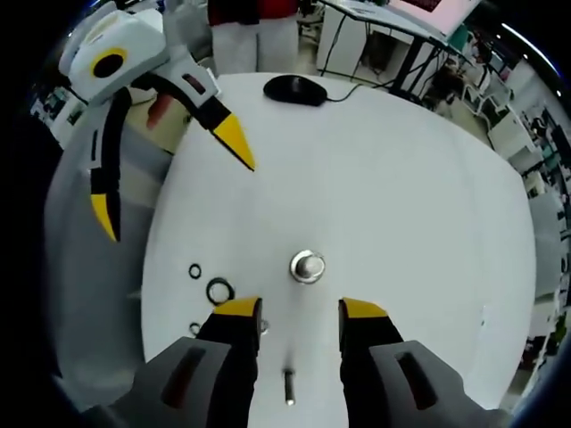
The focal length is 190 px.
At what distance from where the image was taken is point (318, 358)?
17.5cm

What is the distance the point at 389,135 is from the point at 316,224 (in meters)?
0.21

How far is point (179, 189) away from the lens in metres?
0.23

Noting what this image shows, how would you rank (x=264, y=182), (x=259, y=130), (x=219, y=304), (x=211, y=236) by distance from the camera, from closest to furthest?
(x=219, y=304)
(x=211, y=236)
(x=264, y=182)
(x=259, y=130)

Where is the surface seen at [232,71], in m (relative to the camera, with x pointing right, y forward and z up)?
(-0.291, 0.685, 0.714)

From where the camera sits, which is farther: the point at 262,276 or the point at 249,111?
the point at 249,111

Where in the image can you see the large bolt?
[307,265]

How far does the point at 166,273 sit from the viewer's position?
0.20m

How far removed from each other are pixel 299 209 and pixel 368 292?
13.2cm

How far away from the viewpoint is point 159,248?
0.21 m

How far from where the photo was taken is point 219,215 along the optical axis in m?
0.22

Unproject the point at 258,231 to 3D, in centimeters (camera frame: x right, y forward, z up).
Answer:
(-3.9, 21.9, -1.6)

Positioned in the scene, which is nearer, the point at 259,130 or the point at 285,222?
the point at 285,222

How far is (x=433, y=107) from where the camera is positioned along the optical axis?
4.482 ft

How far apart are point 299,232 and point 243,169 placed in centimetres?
11.2

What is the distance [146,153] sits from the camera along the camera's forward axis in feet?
0.68

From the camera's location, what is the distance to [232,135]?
13.9 cm

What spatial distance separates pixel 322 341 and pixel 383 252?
130mm

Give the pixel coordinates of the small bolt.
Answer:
[288, 389]
